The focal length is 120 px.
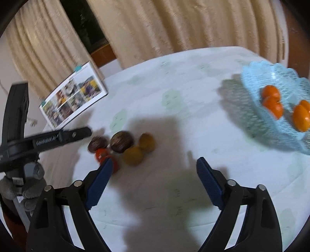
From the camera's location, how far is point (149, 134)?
17.3 centimetres

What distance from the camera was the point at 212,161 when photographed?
0.130 m

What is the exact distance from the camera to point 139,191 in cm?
13.8

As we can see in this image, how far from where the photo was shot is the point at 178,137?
0.172 metres

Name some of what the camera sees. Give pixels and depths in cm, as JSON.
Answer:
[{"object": "table", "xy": [174, 87], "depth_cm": 26.2}]

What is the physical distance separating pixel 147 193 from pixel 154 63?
408 millimetres

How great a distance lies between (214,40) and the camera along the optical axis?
448 millimetres

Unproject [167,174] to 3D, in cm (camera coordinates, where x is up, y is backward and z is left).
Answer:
(-6.0, -14.1, -1.8)

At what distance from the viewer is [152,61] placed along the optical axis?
1.291 ft

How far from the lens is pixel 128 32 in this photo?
48.0 cm

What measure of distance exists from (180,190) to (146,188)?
0.142ft

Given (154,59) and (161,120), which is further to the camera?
(154,59)

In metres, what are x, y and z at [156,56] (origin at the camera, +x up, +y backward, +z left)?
(0.357, -0.528, -0.015)

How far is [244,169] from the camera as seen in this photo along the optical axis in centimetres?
10.4

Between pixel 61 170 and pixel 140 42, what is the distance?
656 millimetres

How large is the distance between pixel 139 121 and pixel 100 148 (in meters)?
0.090

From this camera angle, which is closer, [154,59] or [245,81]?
[245,81]

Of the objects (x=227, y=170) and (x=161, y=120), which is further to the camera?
(x=161, y=120)
